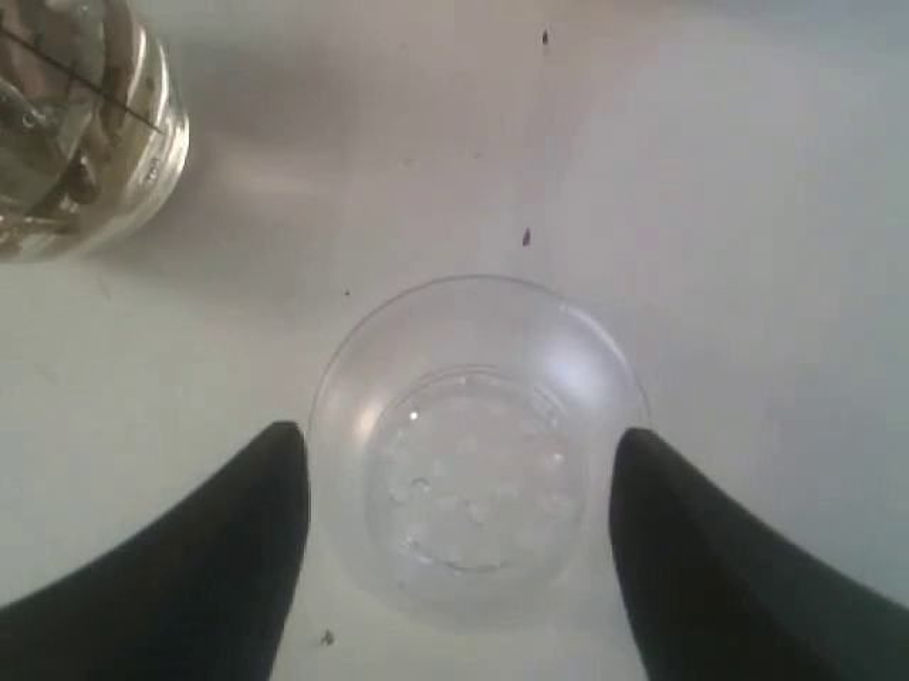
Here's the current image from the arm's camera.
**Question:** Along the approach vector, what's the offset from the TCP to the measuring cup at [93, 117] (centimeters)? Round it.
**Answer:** 6

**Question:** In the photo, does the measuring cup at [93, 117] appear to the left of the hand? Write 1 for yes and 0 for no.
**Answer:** 1

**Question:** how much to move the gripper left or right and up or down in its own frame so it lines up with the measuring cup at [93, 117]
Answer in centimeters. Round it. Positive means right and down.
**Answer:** [-8, -6]

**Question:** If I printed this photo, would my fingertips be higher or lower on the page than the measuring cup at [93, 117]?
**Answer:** lower

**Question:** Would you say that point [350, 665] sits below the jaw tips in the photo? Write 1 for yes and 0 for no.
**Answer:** 1

